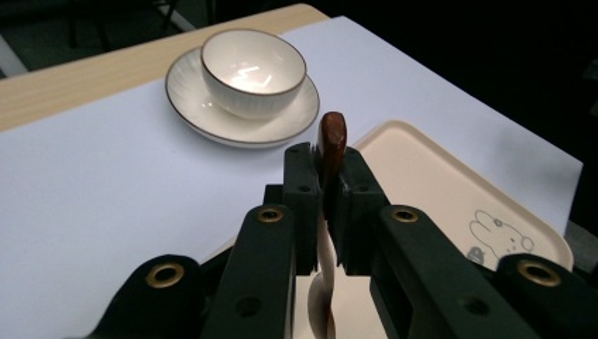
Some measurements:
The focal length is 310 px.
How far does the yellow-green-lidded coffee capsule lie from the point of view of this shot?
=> I'd need a view that shows the yellow-green-lidded coffee capsule, and this one doesn't.
Estimate the distance between the camera and the spoon handle.
=> About 0.090 m
